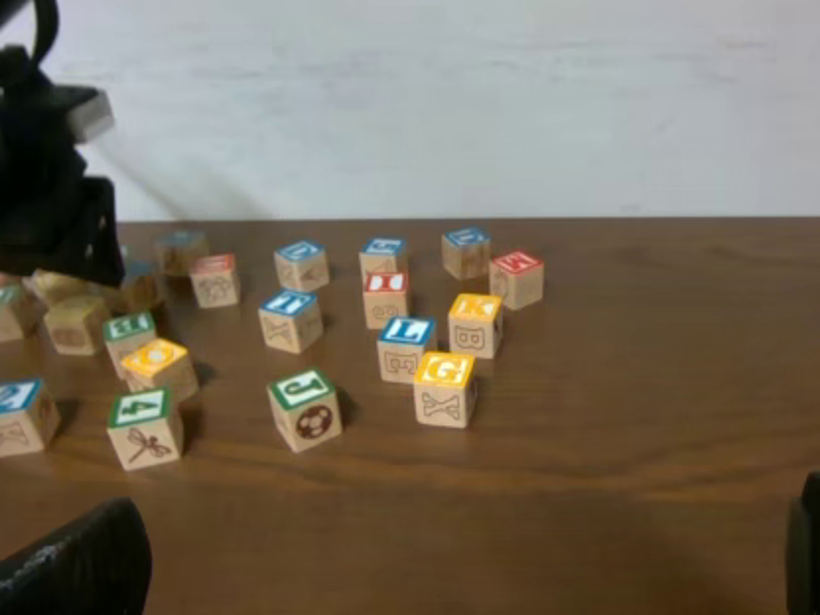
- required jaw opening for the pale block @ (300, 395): 3.7 cm
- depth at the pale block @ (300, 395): 34.5 cm
